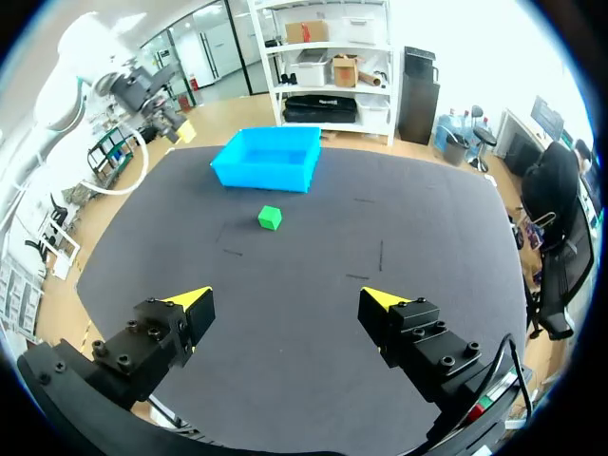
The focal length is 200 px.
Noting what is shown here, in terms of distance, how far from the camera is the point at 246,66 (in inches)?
107.52

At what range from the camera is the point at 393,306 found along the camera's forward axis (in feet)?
0.25

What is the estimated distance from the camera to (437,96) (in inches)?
45.75

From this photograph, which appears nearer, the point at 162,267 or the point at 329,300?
the point at 329,300

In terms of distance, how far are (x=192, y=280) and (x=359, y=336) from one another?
0.30 meters

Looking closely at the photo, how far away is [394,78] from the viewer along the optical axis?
1.14 meters

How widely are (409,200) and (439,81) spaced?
5.901ft

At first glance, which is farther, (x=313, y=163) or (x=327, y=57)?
(x=327, y=57)

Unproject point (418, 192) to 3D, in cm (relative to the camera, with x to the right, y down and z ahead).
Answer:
(27.4, -6.4, 37.7)

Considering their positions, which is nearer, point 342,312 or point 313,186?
point 342,312

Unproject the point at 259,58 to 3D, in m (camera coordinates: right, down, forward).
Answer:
(-0.581, -2.821, 2.593)

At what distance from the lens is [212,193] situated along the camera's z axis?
47.5 centimetres

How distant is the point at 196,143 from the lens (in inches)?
89.40

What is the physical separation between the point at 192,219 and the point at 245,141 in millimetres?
263

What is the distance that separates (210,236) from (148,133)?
4162 millimetres

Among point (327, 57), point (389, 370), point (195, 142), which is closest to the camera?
point (389, 370)

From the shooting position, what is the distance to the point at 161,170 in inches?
24.11

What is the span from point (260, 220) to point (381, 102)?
5.806 ft

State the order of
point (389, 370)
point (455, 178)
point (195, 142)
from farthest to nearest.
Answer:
point (195, 142), point (455, 178), point (389, 370)

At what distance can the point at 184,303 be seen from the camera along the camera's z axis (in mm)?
84

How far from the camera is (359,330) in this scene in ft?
0.80

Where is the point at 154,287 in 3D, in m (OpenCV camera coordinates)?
(-0.287, 0.136, 0.327)

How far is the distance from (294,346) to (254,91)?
3902 millimetres
